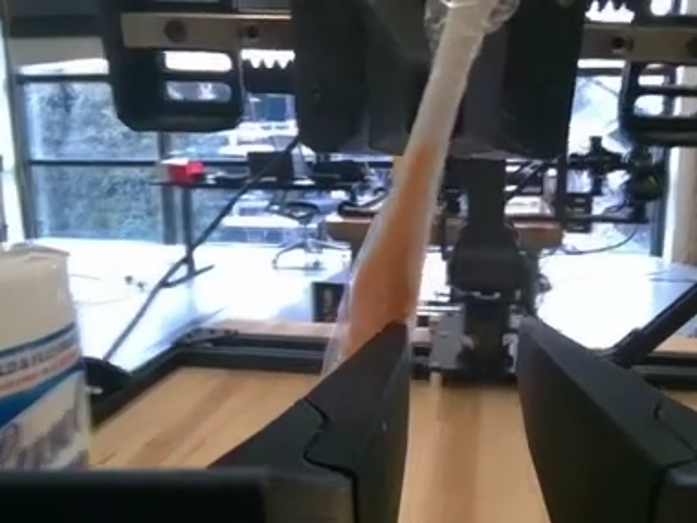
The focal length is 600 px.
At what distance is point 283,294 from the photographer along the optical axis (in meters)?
3.80

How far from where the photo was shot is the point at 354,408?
0.07m

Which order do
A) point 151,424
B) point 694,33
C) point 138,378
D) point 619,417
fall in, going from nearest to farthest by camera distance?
point 619,417, point 694,33, point 151,424, point 138,378

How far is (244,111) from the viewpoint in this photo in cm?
18.0

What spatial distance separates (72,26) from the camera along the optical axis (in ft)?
15.97

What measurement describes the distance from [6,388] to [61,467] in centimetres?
5.0

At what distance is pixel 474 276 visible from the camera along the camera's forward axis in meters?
0.62

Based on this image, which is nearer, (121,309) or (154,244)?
(121,309)

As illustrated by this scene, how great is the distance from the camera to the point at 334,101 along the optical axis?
0.499 feet

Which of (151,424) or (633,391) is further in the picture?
(151,424)

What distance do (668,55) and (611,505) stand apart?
0.13 m

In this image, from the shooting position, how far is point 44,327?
0.28 m

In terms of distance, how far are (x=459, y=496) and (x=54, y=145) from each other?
536.5 centimetres

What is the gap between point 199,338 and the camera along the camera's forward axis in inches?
30.65

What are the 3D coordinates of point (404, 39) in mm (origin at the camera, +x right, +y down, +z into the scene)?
(10, -39, 104)

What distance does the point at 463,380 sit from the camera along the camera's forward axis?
0.66m

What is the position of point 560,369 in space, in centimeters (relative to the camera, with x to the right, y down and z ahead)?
(3.0, 1.5, 8.1)

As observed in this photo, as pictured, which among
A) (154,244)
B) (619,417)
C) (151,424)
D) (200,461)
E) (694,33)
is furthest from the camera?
(154,244)

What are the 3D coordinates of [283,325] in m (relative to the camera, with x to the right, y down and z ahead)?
(-0.087, 0.089, 0.845)

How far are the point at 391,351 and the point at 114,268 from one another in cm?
510.9

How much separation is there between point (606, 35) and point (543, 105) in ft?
0.10

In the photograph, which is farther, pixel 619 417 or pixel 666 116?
pixel 666 116
